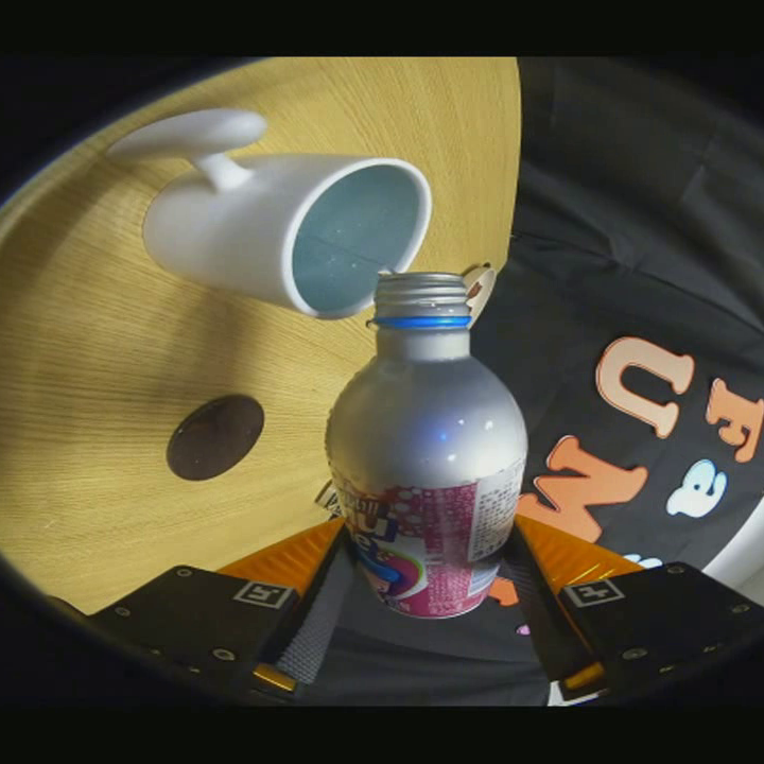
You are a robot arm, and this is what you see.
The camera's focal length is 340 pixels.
Is it true or false that the bottle near (428, 441) lies on the side of the cup opposite the left? -> true
To set a block down between the cup and the bottle near (428, 441) in the image, which side of the cup should it go on, right or left? -> right
If y coordinates were measured upward from the bottom edge of the photo, which of the cup or the bottle near (428, 441) would have the smaller y? -> the bottle
